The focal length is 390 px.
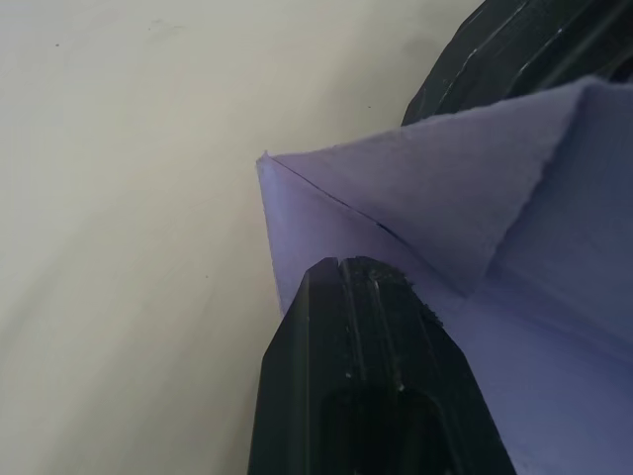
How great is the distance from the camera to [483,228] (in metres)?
0.08

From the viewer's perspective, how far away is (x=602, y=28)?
0.06 meters

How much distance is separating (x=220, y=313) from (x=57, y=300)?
0.153ft

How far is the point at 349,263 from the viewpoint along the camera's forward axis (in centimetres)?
7.9

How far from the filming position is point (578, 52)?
2.53 inches

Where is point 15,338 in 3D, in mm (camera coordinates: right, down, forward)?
(-81, 27, 103)

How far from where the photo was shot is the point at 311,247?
0.10 m

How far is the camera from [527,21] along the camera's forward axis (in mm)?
69

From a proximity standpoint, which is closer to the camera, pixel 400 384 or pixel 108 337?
pixel 400 384

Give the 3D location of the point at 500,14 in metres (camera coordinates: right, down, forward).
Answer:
(0.036, -0.043, 0.074)

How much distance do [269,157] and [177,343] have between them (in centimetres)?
5.9

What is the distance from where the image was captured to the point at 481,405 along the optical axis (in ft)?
0.19

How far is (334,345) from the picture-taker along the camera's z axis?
0.192 ft

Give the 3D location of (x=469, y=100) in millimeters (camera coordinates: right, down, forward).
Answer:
(29, -26, 75)

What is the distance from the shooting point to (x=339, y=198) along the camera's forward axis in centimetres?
10.5

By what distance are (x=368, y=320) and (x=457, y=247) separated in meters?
0.04

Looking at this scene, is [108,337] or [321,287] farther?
[108,337]

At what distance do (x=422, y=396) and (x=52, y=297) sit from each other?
105mm

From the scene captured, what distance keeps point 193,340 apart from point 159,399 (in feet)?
0.05

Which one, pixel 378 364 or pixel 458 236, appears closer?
pixel 378 364
